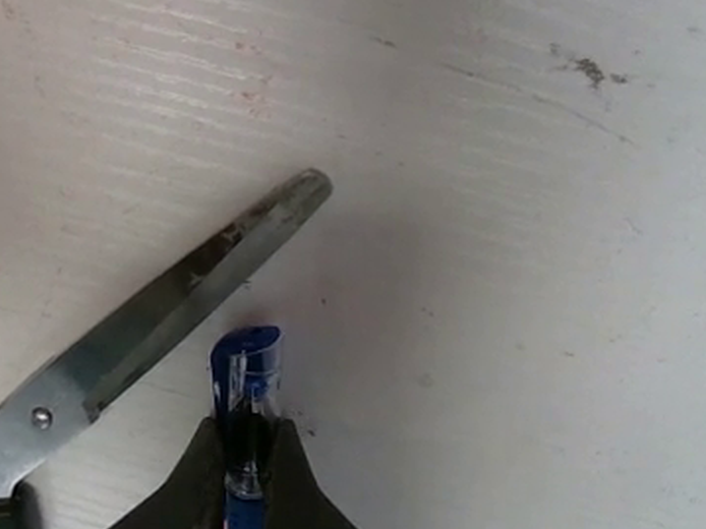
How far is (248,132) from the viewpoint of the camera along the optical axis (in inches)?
4.56

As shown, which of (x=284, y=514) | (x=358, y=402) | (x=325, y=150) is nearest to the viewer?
(x=284, y=514)

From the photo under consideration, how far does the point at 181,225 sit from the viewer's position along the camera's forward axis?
0.12 metres

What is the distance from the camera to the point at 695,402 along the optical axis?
0.14 m

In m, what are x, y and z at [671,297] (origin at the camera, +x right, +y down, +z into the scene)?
(0.050, 0.006, 0.127)

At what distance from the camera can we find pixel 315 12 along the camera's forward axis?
107mm

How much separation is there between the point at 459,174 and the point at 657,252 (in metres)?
0.03

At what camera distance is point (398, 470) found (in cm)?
14.8

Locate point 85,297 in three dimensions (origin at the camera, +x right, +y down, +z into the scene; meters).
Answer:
(-0.047, 0.006, 0.131)

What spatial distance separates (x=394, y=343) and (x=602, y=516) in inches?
2.30

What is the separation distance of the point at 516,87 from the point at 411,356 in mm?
48

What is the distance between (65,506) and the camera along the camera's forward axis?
15.7 centimetres

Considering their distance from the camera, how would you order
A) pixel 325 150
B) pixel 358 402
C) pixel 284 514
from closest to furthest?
pixel 284 514
pixel 325 150
pixel 358 402

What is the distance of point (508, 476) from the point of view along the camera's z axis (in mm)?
148

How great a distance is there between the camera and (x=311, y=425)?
0.14 metres

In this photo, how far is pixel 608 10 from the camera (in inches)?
4.19

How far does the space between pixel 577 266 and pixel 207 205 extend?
5.9 centimetres

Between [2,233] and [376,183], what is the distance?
62 mm

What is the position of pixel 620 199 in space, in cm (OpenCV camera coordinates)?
(3.9, -0.9, 11.9)

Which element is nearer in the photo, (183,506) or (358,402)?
(183,506)

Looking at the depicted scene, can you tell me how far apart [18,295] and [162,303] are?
2.7 centimetres

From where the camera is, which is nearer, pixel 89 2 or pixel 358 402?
pixel 89 2
